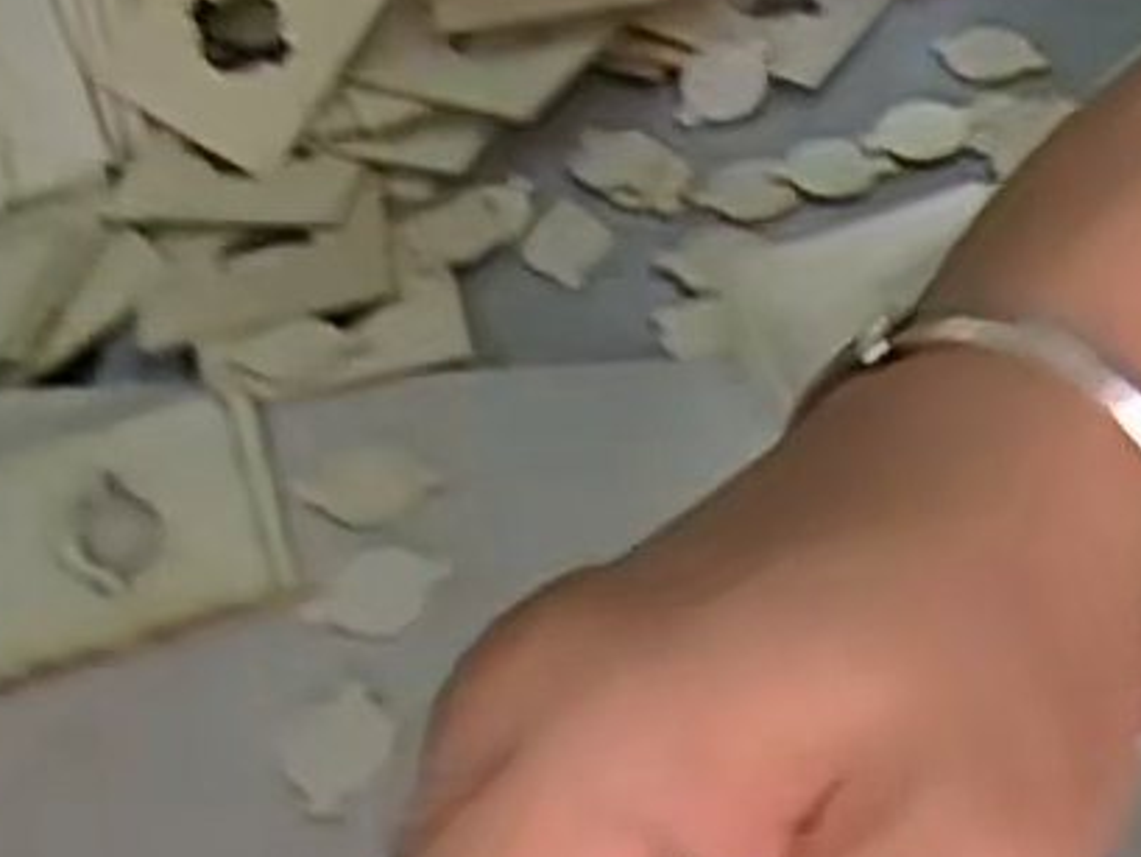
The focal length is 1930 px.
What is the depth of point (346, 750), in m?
0.377
